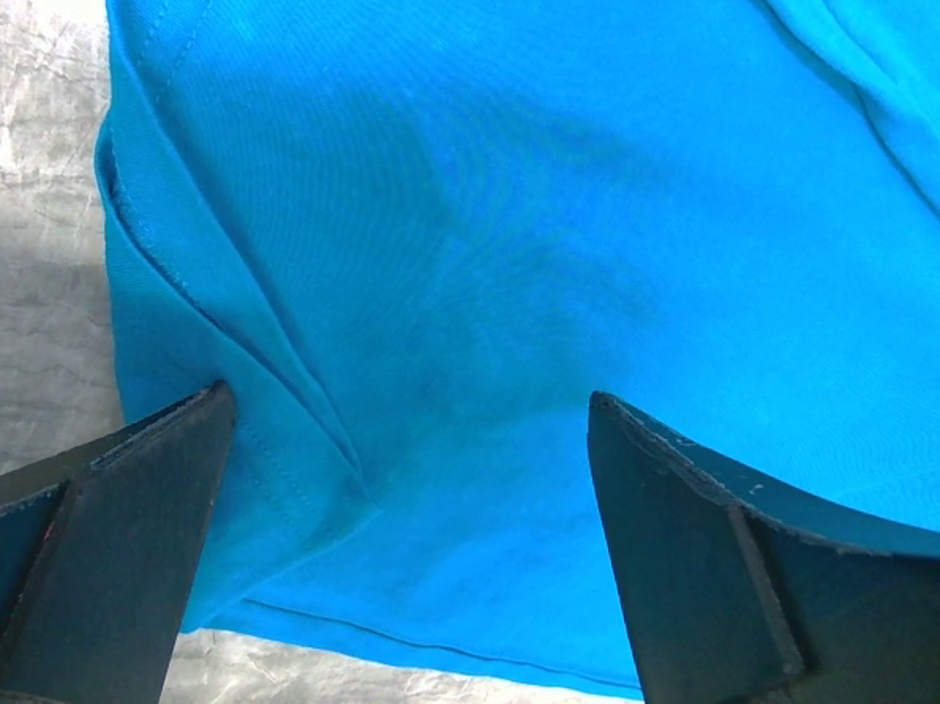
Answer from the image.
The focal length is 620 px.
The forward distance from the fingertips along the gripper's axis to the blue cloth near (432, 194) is 0.040 m.
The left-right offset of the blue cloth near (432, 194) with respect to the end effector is 0.005 m right.
